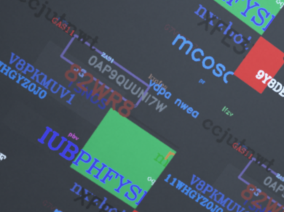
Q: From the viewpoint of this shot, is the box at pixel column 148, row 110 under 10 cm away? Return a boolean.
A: False
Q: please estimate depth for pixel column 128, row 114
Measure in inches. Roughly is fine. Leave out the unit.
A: 8
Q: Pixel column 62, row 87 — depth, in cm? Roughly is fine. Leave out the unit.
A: 20
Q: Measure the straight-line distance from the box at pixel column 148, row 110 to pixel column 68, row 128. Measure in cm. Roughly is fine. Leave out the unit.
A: 5
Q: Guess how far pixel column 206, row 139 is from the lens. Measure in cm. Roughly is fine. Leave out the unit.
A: 21
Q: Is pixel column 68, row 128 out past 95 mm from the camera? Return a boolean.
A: True
